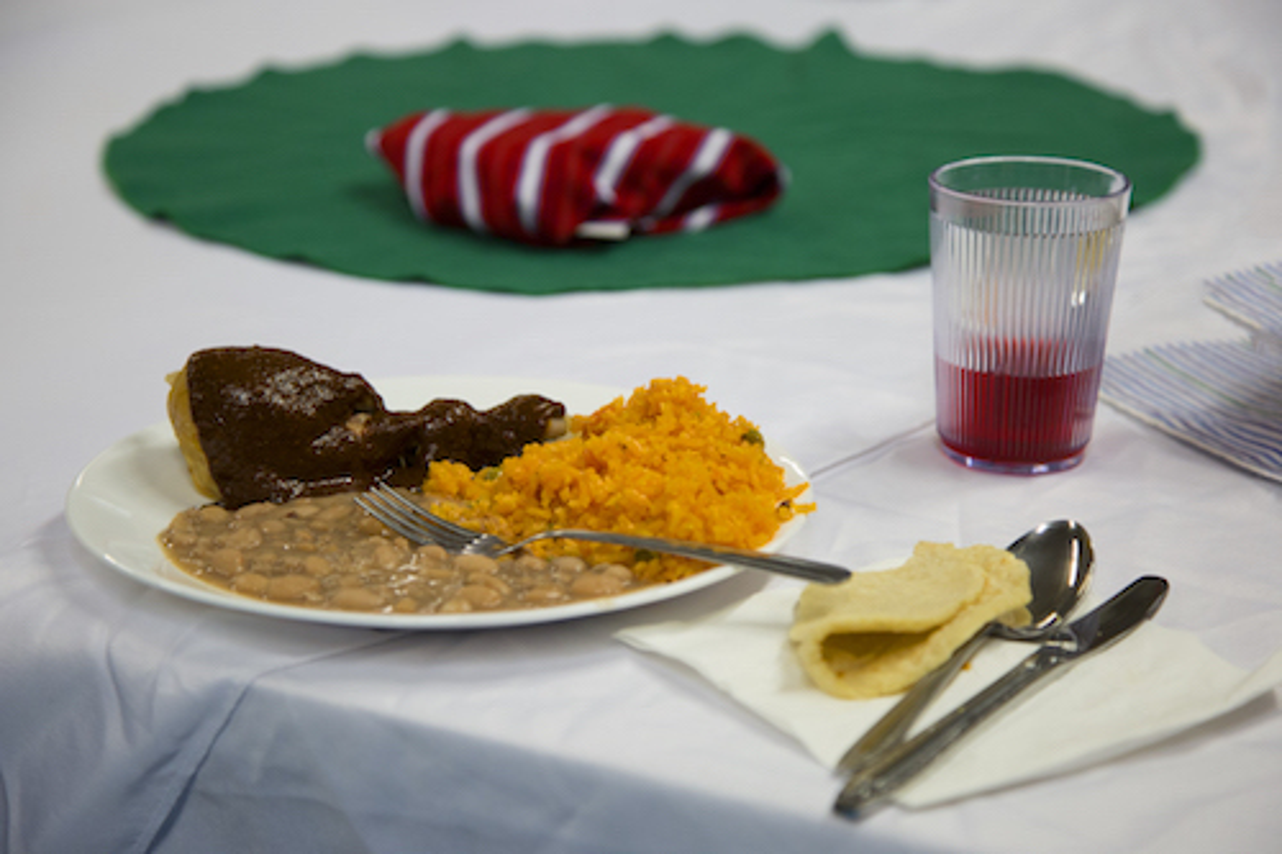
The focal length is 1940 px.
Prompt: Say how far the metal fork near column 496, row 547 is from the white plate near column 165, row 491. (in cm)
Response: Approx. 13.3 centimetres.

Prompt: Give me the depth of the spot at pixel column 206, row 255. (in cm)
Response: Approx. 107.7 centimetres.

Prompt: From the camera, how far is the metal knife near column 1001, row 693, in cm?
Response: Approx. 56.9 centimetres.

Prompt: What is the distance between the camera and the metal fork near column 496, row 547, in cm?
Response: Approx. 64.6 centimetres.

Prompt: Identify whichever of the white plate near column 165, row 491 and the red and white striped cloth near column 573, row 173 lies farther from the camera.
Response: The red and white striped cloth.

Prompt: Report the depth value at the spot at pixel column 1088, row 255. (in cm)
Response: Approx. 71.7 centimetres.

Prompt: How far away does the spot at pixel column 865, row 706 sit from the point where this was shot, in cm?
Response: Approx. 57.6 centimetres.

